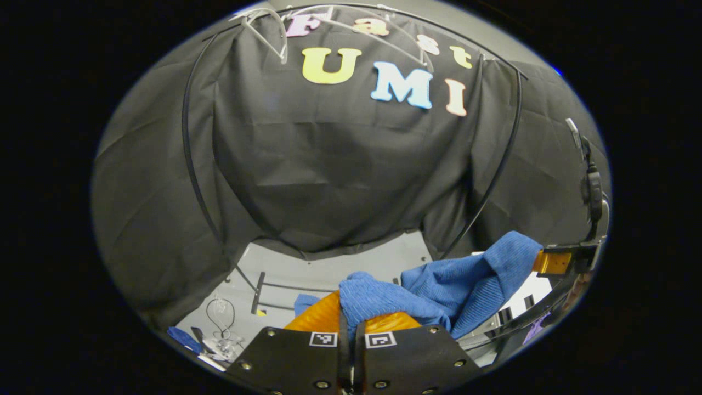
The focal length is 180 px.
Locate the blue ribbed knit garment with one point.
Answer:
(384, 302)

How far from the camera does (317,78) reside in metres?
0.700

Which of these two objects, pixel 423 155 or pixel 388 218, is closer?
pixel 423 155

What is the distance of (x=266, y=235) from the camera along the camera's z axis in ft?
3.595

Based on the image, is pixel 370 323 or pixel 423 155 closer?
pixel 370 323

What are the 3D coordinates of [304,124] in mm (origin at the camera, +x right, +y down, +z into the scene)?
(-241, -445, 795)

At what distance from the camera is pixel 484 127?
0.832 metres

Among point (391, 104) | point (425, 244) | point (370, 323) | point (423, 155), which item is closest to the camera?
point (370, 323)

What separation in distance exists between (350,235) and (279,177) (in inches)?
23.75

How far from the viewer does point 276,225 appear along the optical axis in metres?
1.038

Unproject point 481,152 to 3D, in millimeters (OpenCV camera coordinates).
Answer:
(890, -377, 907)

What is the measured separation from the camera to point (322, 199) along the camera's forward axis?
0.987m

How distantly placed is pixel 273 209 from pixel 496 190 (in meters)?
1.406

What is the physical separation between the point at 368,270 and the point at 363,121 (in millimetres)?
1004

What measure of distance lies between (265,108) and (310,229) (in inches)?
33.11

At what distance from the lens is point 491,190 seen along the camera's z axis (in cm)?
40.9

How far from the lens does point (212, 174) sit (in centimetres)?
69.8

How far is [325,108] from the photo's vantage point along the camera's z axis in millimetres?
778
